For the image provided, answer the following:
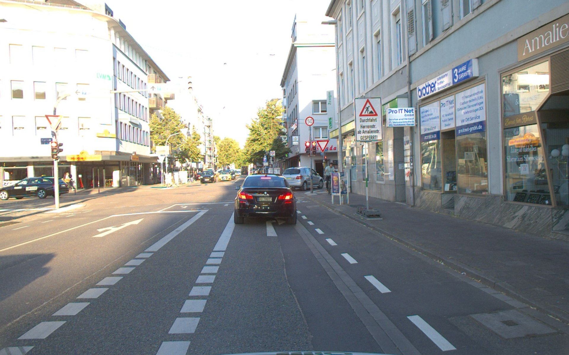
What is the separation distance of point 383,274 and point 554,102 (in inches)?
258

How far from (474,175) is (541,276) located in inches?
338

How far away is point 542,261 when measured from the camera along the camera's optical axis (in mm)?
6996

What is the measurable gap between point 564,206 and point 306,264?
498 cm

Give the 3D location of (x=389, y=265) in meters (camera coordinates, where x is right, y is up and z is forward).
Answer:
(1.61, -1.39, 7.67)

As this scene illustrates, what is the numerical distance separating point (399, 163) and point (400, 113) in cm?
320

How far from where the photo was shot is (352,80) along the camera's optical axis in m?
27.5

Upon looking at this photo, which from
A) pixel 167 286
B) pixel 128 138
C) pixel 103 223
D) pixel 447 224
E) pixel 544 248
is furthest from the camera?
pixel 128 138

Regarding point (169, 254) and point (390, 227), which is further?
point (390, 227)

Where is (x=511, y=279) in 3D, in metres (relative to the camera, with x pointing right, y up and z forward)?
(2.79, -1.26, 6.01)

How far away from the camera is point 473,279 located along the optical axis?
6366mm

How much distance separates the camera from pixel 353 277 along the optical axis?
718 centimetres

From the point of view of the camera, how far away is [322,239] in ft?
36.5

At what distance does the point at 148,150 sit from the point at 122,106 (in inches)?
524

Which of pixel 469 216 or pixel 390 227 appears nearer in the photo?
pixel 390 227

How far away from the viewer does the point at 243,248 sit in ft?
31.9

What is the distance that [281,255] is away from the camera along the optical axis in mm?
9076

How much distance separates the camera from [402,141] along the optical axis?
748 inches

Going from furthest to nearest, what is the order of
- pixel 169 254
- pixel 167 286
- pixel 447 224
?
pixel 447 224 > pixel 169 254 > pixel 167 286

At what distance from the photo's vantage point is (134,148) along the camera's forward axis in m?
56.5

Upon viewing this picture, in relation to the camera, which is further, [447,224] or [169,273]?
[447,224]

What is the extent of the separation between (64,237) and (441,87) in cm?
1091

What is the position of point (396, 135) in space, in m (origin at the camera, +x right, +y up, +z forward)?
(4.24, 1.50, 19.01)
